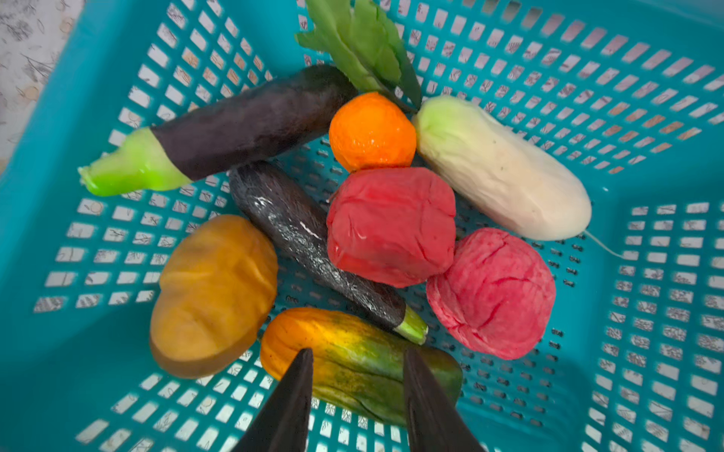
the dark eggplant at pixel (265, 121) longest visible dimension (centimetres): 15.0
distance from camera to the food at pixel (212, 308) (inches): 5.2
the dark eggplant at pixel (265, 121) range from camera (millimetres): 150
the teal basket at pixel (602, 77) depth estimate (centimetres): 14.1
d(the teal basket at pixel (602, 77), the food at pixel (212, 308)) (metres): 0.241
